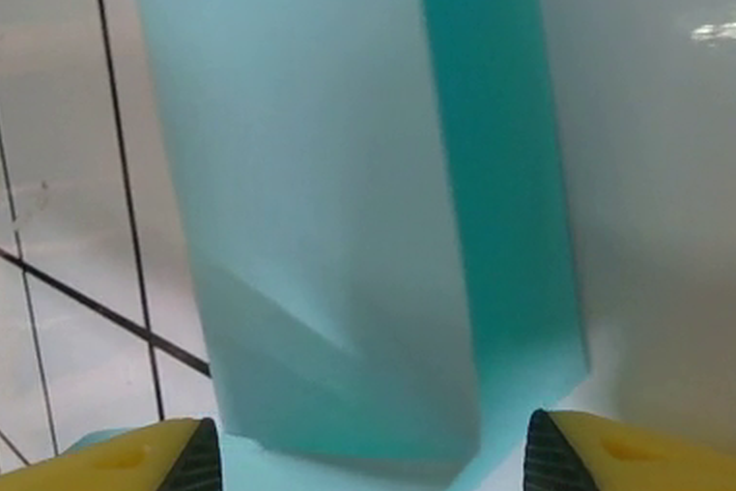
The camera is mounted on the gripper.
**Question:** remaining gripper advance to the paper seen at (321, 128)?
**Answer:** Only counting the approach direction, the paper seen at (321, 128) is forward of the fingertip plane by 1.7 inches.

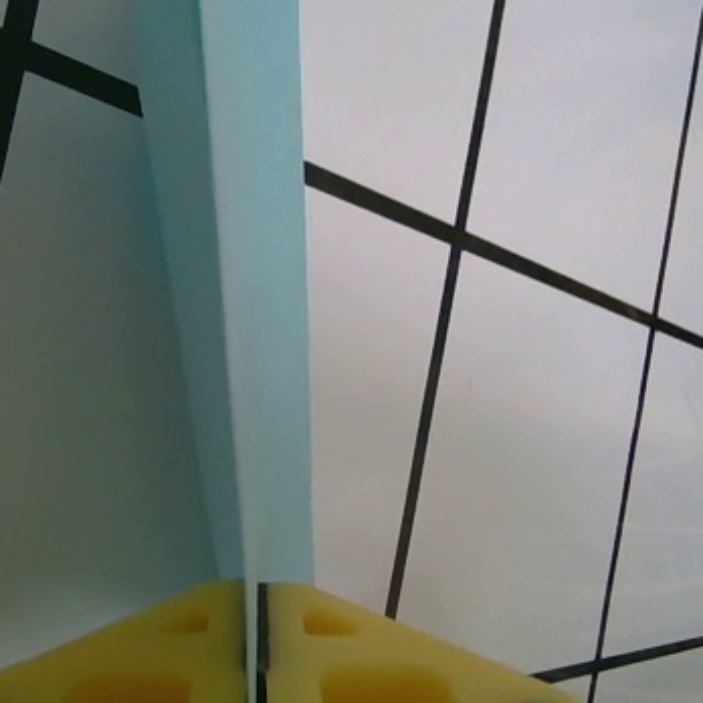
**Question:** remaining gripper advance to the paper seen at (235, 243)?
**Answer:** Only counting the approach direction, the paper seen at (235, 243) is forward of the fingertip plane by 2.0 inches.

